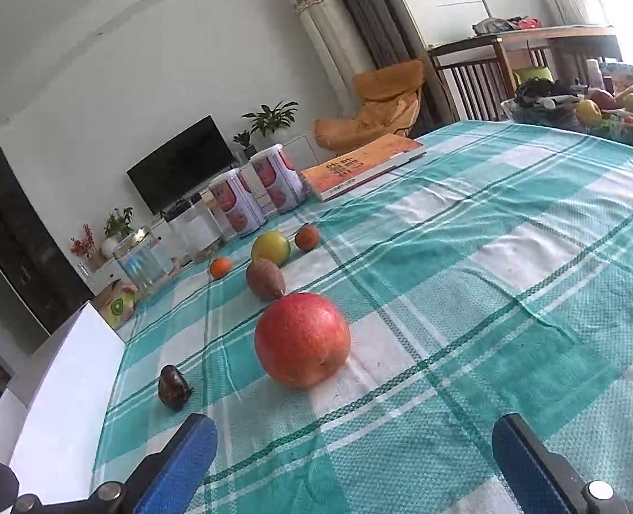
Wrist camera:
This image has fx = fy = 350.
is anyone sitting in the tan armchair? no, the armchair is empty.
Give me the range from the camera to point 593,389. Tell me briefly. In camera coordinates, point 593,389 has a depth of 13.4 cm.
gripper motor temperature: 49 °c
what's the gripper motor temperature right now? the gripper motor is at 49 °c.
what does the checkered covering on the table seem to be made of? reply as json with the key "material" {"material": "fabric"}
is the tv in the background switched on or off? looks switched off
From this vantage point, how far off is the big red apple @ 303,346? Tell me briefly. Looking through the camera, the big red apple @ 303,346 is about 21.6 cm away.
